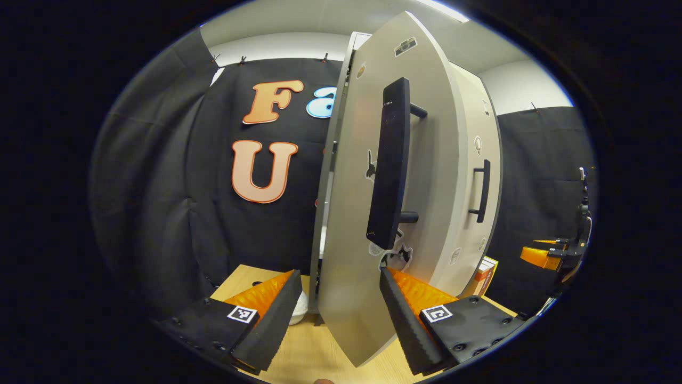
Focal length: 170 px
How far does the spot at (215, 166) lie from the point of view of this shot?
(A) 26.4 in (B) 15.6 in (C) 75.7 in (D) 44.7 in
A
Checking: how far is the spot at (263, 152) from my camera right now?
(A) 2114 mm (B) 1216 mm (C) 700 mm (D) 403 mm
C
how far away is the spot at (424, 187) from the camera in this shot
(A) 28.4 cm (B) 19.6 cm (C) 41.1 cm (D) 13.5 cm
D
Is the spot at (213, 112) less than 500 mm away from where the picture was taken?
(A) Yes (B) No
B
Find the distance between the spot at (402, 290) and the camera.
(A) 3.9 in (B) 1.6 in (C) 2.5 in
A
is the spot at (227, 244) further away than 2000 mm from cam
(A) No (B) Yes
A
